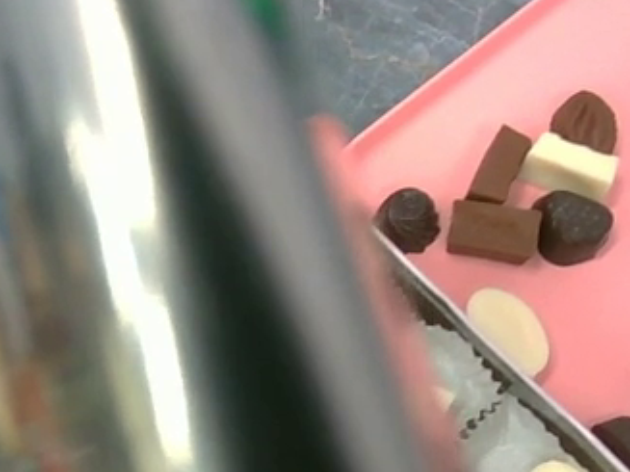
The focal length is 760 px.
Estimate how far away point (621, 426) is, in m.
0.286
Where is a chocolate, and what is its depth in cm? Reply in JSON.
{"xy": [577, 228], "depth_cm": 31.0}
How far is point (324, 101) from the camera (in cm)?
36.3
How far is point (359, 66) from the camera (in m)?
0.369
